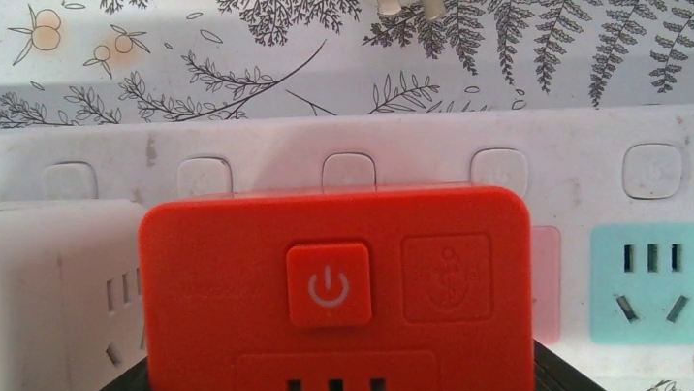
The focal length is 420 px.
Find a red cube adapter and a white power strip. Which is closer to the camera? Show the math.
Red cube adapter: pixel (337, 303), depth ≈ 6.2 cm
White power strip: pixel (663, 153), depth ≈ 11.7 cm
Compare the depths: 6.2 < 11.7
Closer to the camera: red cube adapter
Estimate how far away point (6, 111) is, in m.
0.155
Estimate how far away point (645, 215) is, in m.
0.119
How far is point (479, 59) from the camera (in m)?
0.143
